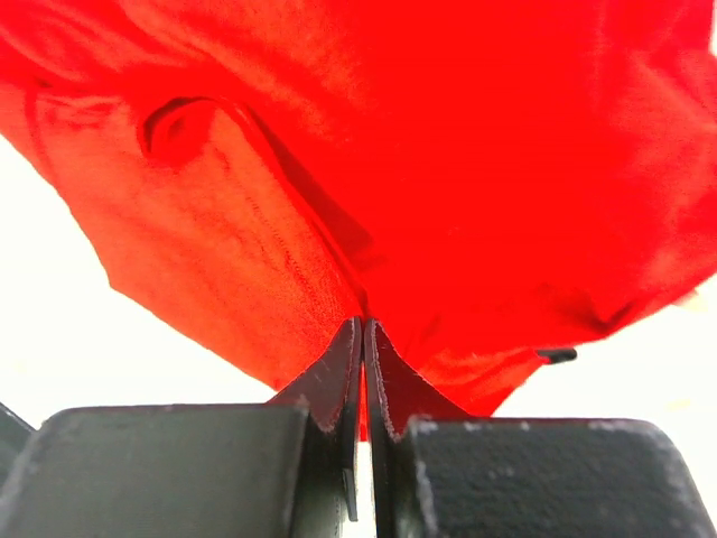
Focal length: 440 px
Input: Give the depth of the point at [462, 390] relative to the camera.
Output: 8.6 inches
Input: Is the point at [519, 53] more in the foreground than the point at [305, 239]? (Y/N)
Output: Y
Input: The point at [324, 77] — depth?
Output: 6.8 inches
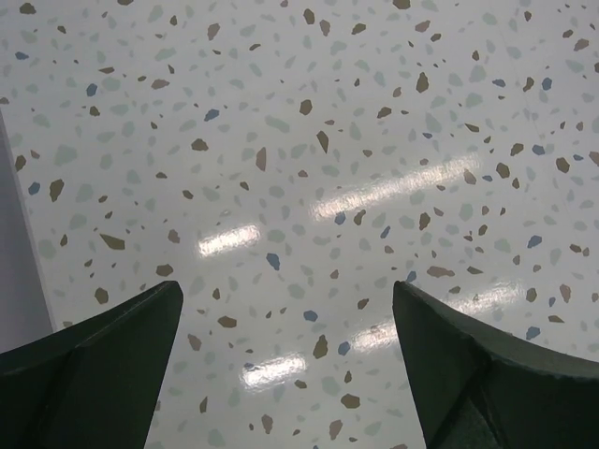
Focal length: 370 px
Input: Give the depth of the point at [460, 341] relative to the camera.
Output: 3.4 inches
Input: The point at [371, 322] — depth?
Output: 16.0 inches
